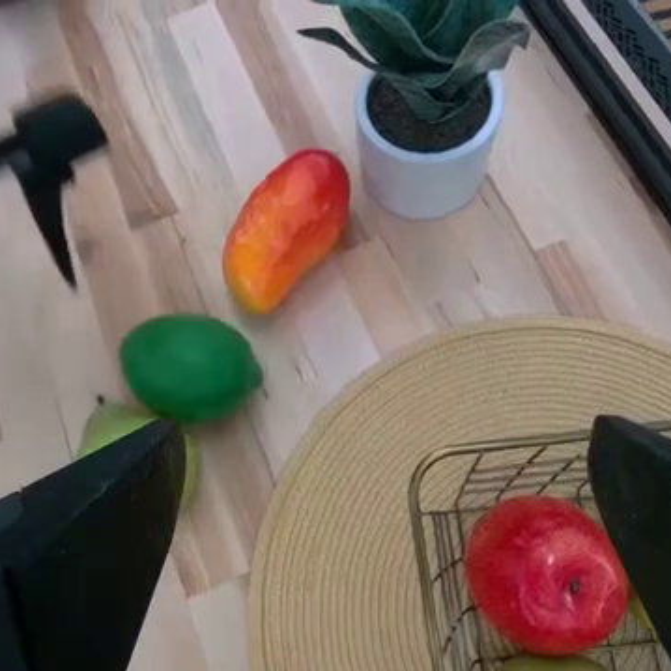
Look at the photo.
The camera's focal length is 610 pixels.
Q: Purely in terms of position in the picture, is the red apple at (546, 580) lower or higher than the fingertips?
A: Lower
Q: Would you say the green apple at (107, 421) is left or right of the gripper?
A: Left
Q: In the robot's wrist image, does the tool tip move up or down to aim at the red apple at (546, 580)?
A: Down
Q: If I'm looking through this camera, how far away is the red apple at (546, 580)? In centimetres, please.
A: 30 cm
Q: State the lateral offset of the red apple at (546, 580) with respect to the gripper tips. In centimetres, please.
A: 9 cm to the right
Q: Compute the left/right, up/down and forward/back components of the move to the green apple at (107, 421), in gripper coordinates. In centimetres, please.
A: 15 cm to the left / 13 cm down / 24 cm forward
